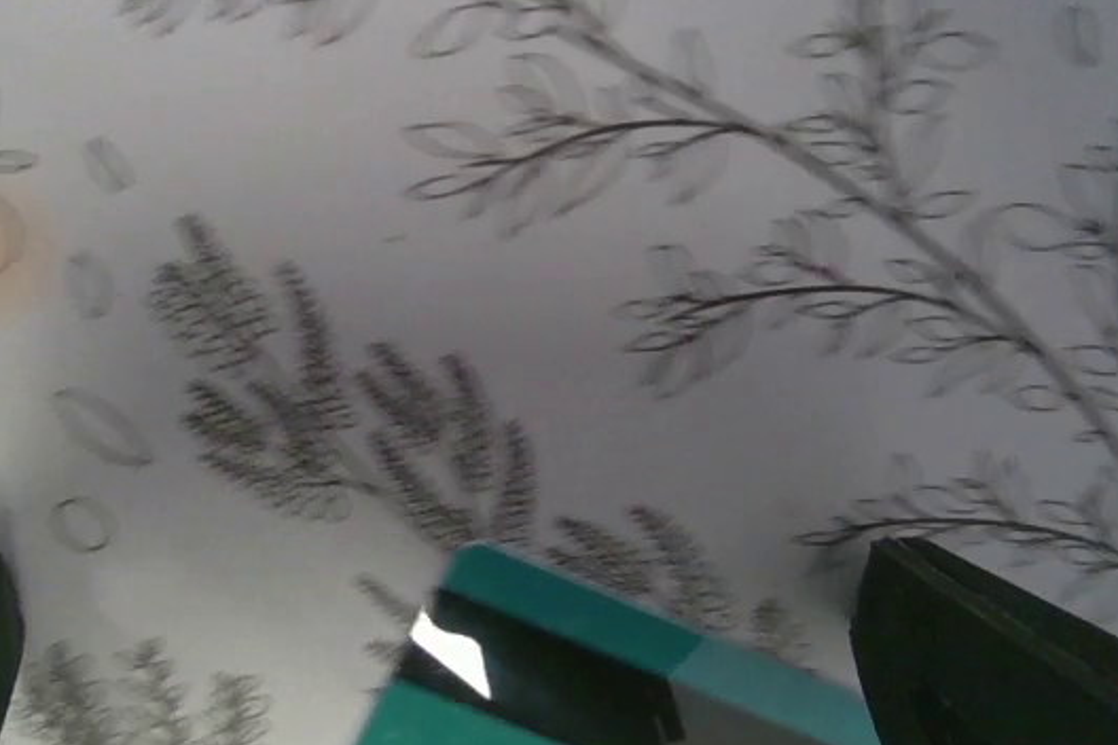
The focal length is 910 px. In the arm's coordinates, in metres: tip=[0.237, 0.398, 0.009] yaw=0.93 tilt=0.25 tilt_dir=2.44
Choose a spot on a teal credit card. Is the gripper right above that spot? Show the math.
Teal credit card: pixel (583, 697)
Where the gripper would land: (443, 592)
Error right in the image: about 0.015 m
Error up in the image: about -0.013 m
Image right, in the arm's axes = (cos(yaw), sin(yaw)) = (cos(0.93), sin(0.93)) = (0.598, 0.802)
Image up, in the arm's axes = (-sin(yaw), cos(yaw)) = (-0.802, 0.598)
Move = error right * image right + error up * image up = 0.015 * (0.598, 0.802) + (-0.013) * (-0.802, 0.598) = (0.019, 0.004) m
Goal = tip + move = (0.237, 0.398) + (0.019, 0.004) = (0.256, 0.402) m
Length of the move = sqrt(0.019^2 + 0.004^2) = 0.019 m
Lined up (within 0.02 m)? 0.019 < 0.02, so yes
